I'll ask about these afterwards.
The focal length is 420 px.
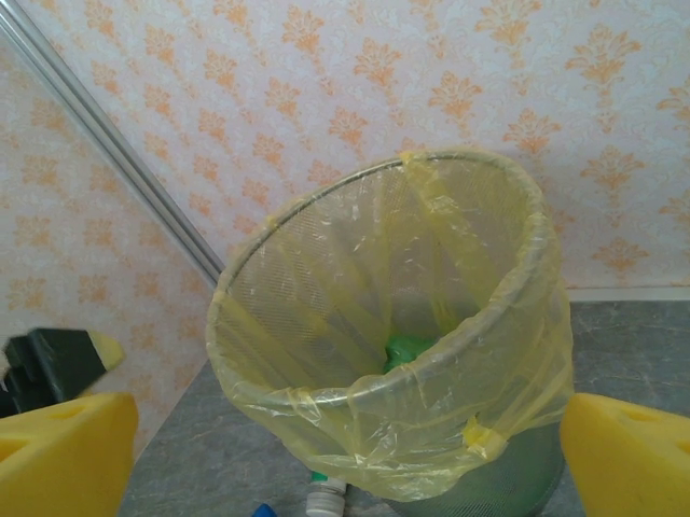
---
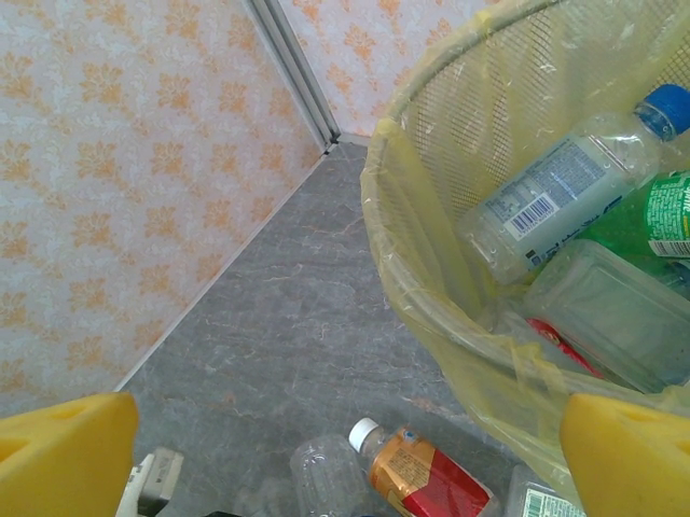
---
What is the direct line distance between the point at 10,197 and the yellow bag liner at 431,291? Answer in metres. 0.544 metres
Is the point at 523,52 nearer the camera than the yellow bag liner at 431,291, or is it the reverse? the yellow bag liner at 431,291
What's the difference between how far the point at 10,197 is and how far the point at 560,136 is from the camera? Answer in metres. 0.181 metres
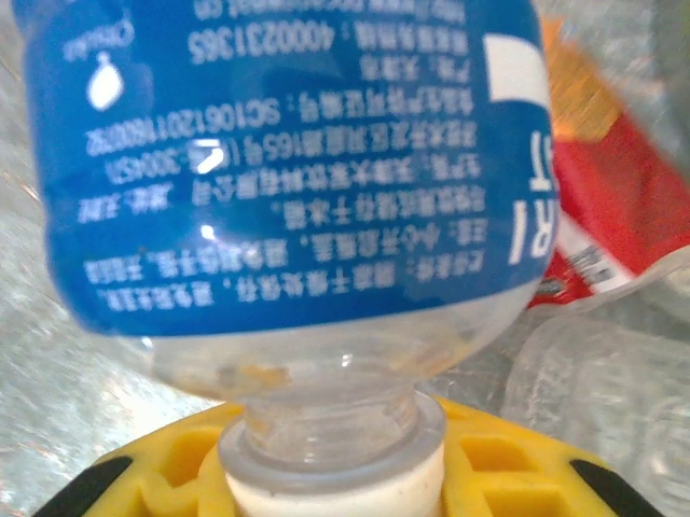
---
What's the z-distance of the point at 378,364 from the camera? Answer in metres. 0.059 metres
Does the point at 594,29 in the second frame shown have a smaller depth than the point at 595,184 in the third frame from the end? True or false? true
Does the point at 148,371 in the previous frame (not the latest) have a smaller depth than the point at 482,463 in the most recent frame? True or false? false
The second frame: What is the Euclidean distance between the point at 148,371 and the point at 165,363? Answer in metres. 0.029 metres
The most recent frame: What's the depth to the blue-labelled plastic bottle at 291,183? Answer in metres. 0.052 metres
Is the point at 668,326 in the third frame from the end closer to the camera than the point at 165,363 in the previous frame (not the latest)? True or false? true
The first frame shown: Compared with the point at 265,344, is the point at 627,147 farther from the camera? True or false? true
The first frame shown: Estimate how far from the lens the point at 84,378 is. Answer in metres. 0.295 metres
